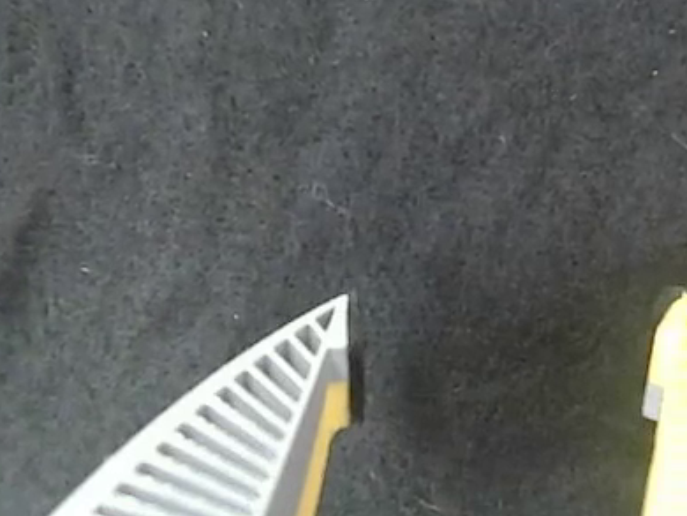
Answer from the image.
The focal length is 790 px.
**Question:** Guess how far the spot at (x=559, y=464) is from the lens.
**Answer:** The spot at (x=559, y=464) has a depth from the camera of 13.7 cm.

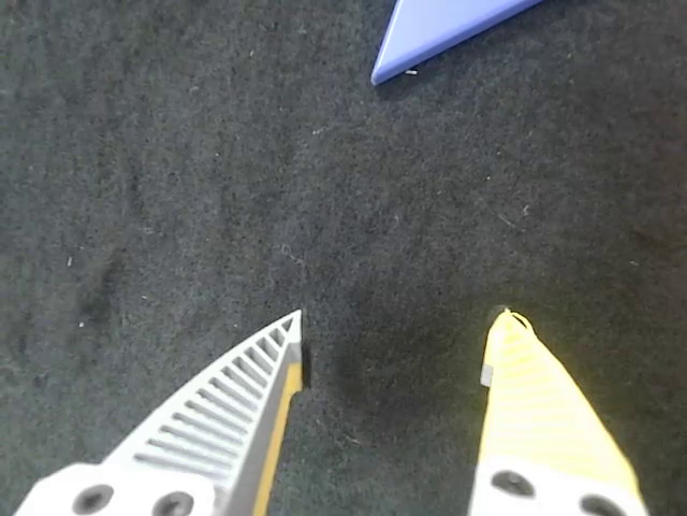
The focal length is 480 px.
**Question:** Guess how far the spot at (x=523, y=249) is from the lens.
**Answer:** The spot at (x=523, y=249) has a depth from the camera of 13.8 cm.

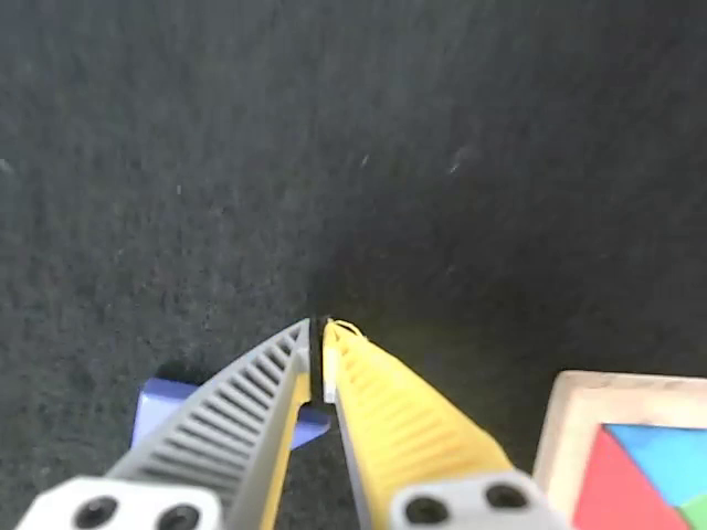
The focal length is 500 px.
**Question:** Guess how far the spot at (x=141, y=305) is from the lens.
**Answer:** The spot at (x=141, y=305) has a depth from the camera of 12.5 cm.

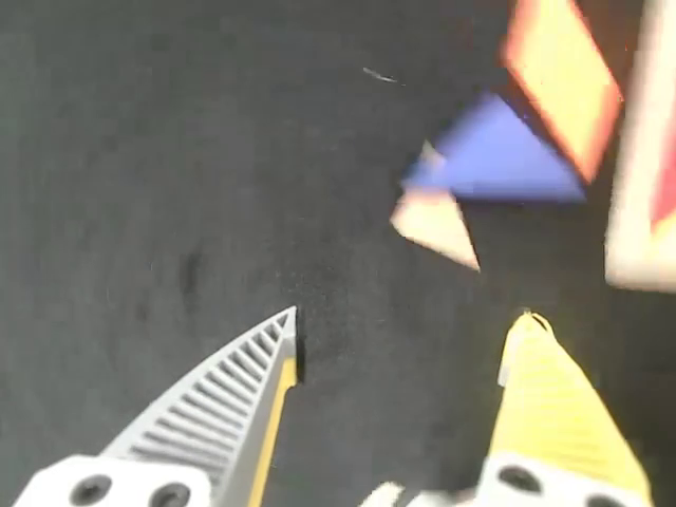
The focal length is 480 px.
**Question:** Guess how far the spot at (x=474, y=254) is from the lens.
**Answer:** The spot at (x=474, y=254) has a depth from the camera of 19.5 cm.

